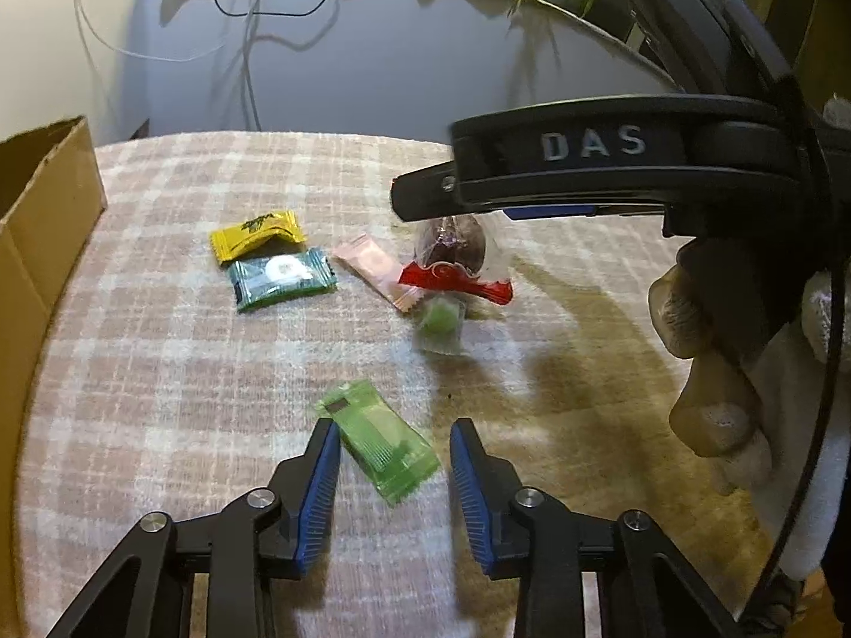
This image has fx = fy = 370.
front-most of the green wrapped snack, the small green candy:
green wrapped snack
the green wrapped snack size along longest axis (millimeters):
46
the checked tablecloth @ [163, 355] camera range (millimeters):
128
